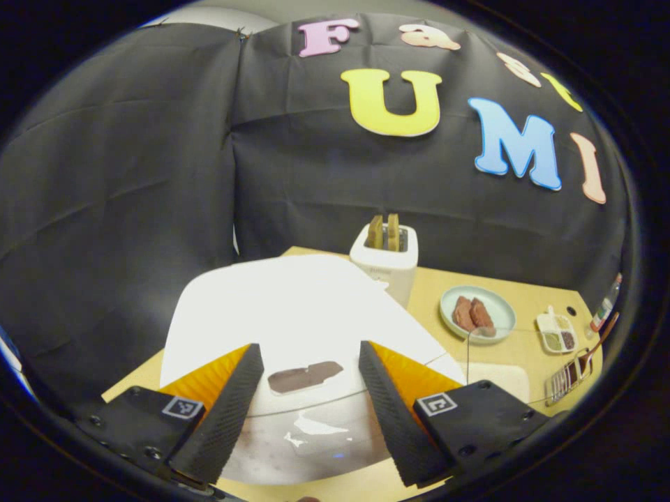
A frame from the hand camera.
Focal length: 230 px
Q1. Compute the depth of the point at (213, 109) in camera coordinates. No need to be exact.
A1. Estimated at 64 cm.

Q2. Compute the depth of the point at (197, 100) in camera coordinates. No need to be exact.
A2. Estimated at 55 cm.

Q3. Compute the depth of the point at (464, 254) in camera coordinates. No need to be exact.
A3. Estimated at 68 cm.

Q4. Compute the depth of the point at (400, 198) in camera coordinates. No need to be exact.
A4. Estimated at 69 cm.

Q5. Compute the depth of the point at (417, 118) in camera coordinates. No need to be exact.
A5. Estimated at 58 cm.

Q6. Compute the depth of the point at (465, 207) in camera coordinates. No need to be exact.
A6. Estimated at 63 cm.

